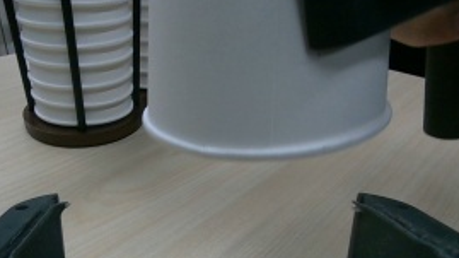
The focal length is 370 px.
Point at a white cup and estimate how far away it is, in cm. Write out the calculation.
Position in the image: (258, 98)
Edges: (149, 70), (386, 70)
Size in the image = 386 - 149 = 237 px
Actual size ≈ 7.3 cm
Distance = focal length · actual size / size in the image = 370 · 7.3 / 237 = 11.4 cm
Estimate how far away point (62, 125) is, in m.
0.296
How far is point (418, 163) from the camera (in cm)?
29.9
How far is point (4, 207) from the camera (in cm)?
23.6
